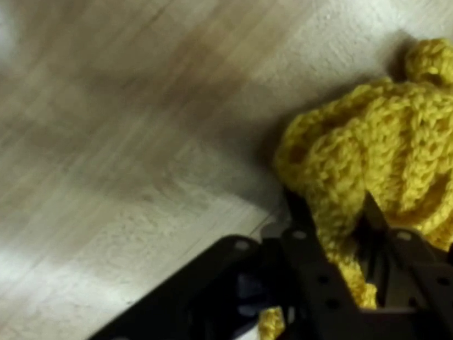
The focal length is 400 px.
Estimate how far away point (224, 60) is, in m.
0.137
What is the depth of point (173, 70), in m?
0.132
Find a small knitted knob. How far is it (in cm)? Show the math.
Location: (435, 62)
Edges: (435, 39), (435, 84)
Size in pixels = 84 - 39 = 45 px
Actual size: about 1.7 cm
Distance from the camera = focal length * actual size / size in pixels = 400 * 1.7 / 45 = 15.1 cm
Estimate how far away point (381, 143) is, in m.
0.151
